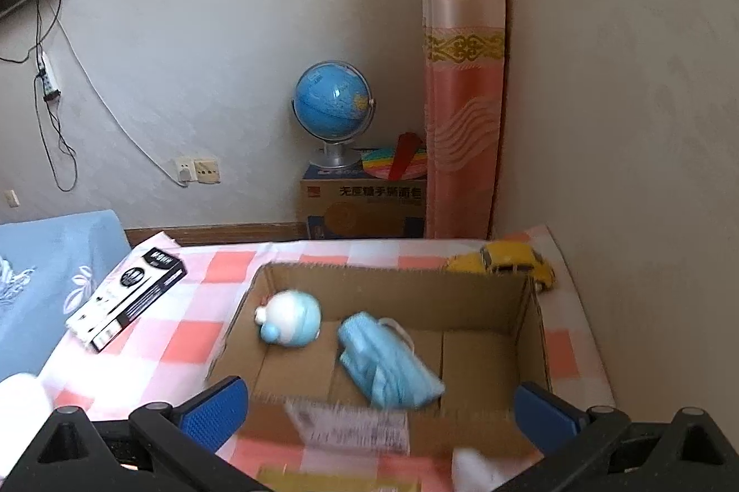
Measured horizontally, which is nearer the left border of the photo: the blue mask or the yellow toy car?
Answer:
the blue mask
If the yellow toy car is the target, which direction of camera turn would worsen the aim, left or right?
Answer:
left
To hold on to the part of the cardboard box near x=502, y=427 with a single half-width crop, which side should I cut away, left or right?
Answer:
left
